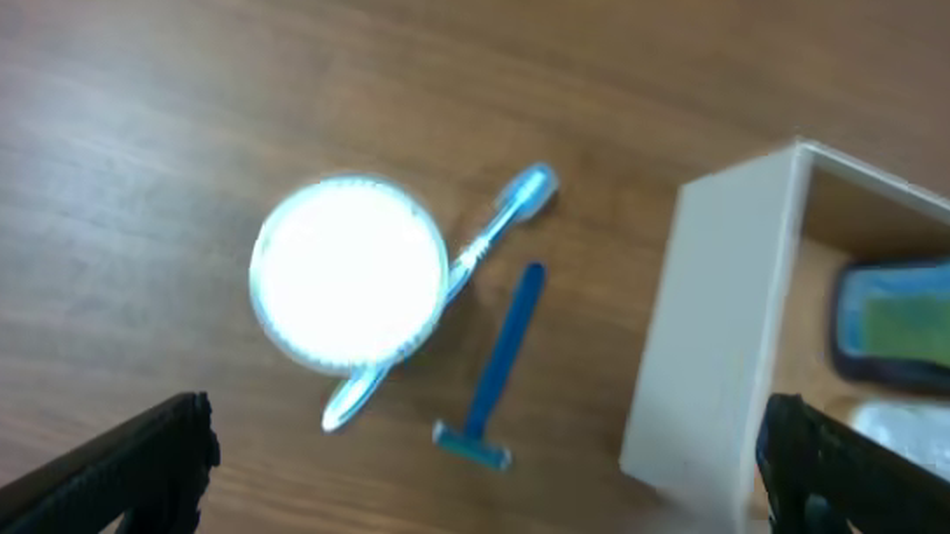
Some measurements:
After swapping the dark packet located at (894, 324) with the jar, is the dark packet located at (894, 324) on the left or right side of the jar, as seen by the camera? Answer: left
Which direction, right or left, do you sweep the jar to get it farther from the gripper, as the camera sees it? Answer: left
